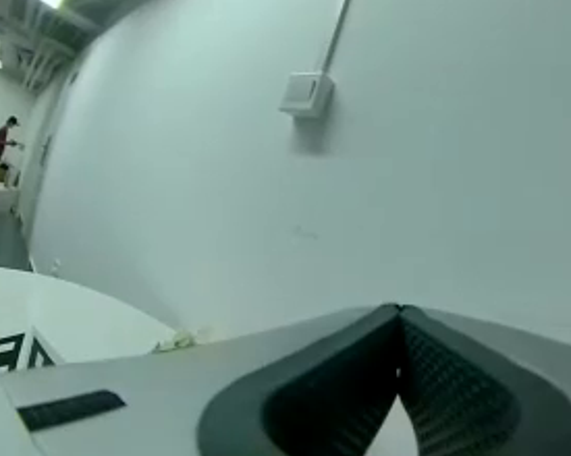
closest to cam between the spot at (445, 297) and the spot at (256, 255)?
spot at (445, 297)

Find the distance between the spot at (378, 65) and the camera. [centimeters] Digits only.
50.5

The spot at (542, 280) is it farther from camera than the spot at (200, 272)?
no

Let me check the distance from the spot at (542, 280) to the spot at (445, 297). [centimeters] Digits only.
13.4

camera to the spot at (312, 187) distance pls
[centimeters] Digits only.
57.8

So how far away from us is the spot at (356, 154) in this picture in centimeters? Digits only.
51.9

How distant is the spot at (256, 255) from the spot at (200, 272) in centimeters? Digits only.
20.1

